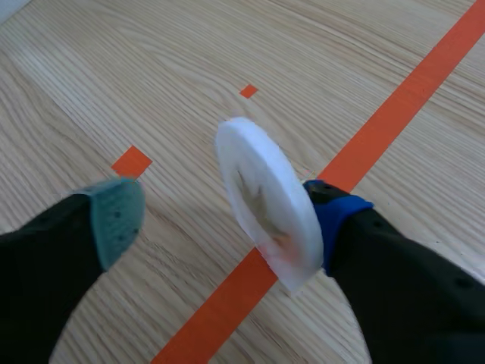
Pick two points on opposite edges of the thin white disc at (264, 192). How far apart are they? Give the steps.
Physical span ≈ 6.2 cm
Edge pixels: (224, 122), (311, 276)
Apparent span = sqrt((311 - 224)^2 + (276 - 122)^2) = 177 px
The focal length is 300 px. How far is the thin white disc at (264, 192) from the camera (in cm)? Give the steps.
Distance from the camera = focal length * physical span / apparent span = 300 * 6.2 / 177 = 10.5 cm
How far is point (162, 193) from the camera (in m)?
0.177
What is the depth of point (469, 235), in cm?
15.4
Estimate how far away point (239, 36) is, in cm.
22.8
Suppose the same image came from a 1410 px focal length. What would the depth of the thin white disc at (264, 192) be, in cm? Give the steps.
Distance from the camera = focal length * physical span / apparent span = 1410 * 6.2 / 177 = 49.4 cm
